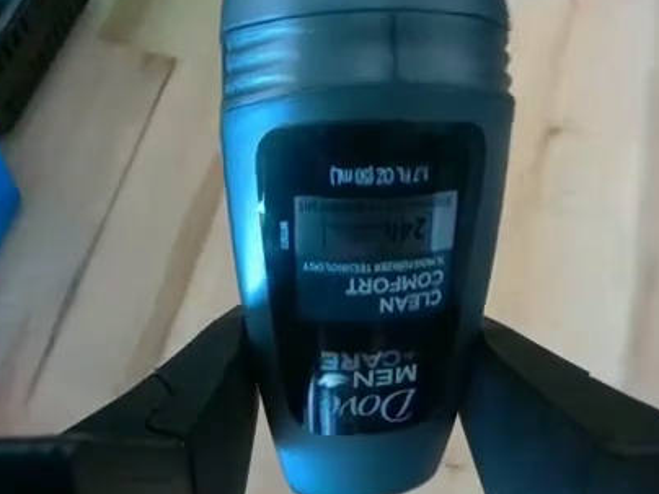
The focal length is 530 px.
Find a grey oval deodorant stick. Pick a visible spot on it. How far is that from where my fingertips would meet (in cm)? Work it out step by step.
Where the fingertips would meet: at (355, 331), depth ≈ 11.0 cm
Grey oval deodorant stick: at (369, 101), depth ≈ 7.5 cm
Ahead = object depth - fingertip depth = 7.5 - 11.0 = -3.5 cm
Right of the fingertips ≈ -0.1 cm
Down from the fingertips ≈ -3.9 cm
Straight-line distance = √(ahead² + right² + down²) = √((-3.5)² + (-0.1)² + (-3.9)²) = 5.2 cm
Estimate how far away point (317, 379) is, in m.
0.088
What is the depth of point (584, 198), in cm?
24.7
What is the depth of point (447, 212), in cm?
8.1
